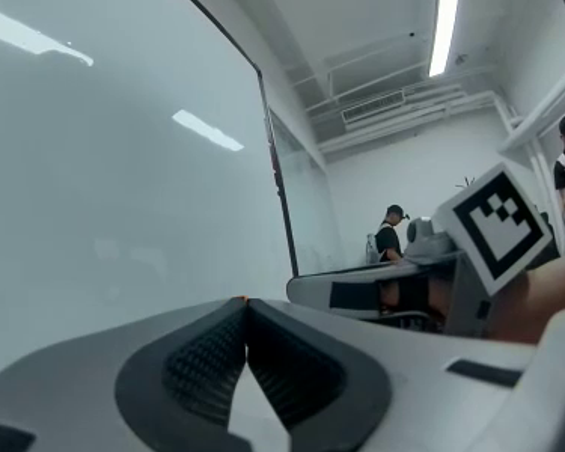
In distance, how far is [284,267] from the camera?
38.3cm

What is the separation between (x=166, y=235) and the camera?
18.0 cm

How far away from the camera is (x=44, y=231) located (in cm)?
9.1

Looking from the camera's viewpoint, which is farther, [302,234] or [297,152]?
[297,152]

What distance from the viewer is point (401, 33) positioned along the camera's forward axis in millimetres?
2080

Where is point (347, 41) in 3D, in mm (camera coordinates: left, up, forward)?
(-847, 2116, 2134)

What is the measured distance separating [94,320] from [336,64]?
3.288 meters

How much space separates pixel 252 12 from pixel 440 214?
261.7 cm

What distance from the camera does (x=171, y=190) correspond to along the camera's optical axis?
7.51 inches

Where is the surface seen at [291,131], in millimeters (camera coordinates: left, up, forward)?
(-105, 914, 2100)

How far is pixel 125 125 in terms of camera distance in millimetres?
149

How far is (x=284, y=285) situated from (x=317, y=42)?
2.778 metres

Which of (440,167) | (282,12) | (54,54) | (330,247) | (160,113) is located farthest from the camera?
(440,167)

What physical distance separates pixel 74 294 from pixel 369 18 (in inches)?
121.24

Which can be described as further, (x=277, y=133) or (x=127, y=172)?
(x=277, y=133)

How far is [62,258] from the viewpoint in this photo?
100 mm

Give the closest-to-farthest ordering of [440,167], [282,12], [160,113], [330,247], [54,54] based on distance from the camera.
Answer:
[54,54] → [160,113] → [282,12] → [330,247] → [440,167]

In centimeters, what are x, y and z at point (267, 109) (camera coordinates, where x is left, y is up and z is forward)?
(2.9, 26.3, 47.0)

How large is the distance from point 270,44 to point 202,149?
8.889 ft

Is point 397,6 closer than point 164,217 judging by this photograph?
No

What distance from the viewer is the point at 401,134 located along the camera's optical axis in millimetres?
3455

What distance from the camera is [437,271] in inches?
5.52

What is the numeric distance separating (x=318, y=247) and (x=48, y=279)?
212.7 centimetres
